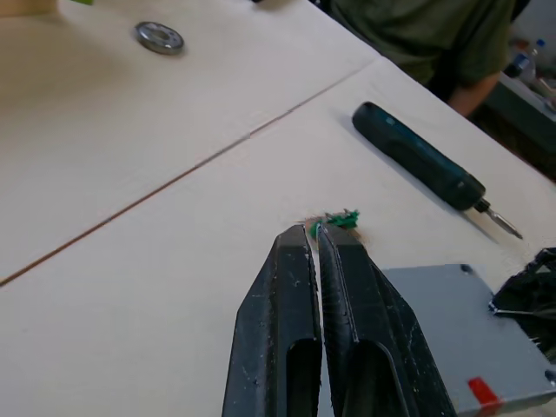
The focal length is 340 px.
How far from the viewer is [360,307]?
0.207 feet

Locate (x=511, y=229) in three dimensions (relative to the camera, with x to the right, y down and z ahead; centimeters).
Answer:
(27.1, 2.5, 39.1)

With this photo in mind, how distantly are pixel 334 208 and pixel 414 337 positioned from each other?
0.246 meters

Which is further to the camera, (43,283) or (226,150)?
(226,150)

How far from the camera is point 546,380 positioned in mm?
181

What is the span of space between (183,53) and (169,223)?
0.223 metres

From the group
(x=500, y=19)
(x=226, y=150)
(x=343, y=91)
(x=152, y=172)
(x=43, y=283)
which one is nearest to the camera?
(x=43, y=283)

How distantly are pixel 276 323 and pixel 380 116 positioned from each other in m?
0.383

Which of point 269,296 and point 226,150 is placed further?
point 226,150

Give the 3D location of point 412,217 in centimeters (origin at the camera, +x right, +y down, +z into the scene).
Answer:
(13.8, 1.0, 35.0)

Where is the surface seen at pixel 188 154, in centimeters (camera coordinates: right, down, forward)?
(-7.1, -4.3, 27.3)

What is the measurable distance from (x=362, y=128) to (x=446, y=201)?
130 millimetres

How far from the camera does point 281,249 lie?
7.8cm

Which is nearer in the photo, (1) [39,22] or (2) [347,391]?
(2) [347,391]

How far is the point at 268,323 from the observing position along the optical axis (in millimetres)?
63

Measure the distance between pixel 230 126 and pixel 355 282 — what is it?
0.274 metres

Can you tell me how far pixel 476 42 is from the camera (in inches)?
31.26

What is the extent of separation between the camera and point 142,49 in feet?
1.091

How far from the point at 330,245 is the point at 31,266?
16.8cm

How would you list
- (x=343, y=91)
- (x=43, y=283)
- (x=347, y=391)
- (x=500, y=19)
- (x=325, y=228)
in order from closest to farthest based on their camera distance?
(x=347, y=391) → (x=325, y=228) → (x=43, y=283) → (x=343, y=91) → (x=500, y=19)

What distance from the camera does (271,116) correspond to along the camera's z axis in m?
0.358

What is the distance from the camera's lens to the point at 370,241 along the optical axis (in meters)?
0.299

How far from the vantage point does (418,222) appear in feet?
1.146
